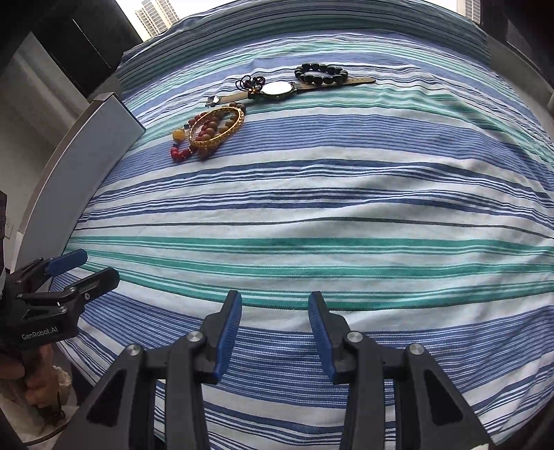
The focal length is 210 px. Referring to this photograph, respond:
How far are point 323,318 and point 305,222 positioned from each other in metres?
0.07

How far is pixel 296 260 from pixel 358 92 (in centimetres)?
20.9

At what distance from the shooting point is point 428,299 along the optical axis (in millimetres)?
106

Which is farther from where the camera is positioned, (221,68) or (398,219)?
(221,68)

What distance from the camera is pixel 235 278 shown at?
147 millimetres

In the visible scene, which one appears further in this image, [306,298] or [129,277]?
[129,277]

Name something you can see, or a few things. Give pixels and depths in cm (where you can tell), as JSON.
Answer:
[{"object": "black bead bracelet", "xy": [320, 74]}, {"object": "watch", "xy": [277, 89], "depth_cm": 21.0}, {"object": "dark cord", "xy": [249, 82]}]

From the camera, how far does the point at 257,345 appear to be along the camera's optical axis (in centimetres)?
12.6

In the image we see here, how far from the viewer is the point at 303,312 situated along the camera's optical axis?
127 millimetres

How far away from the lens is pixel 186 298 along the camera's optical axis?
0.15 meters

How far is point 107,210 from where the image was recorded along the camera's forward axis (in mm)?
229

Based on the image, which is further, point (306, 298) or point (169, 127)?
point (169, 127)

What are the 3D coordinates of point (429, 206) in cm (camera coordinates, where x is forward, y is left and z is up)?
(12.8, -11.6, 2.4)

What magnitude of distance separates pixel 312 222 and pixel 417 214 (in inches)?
3.14

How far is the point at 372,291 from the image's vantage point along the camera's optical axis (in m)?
0.12

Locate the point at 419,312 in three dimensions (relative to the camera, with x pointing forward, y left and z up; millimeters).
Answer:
(106, -91, -46)

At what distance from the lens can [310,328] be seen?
0.402ft

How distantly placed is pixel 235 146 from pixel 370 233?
0.15 meters
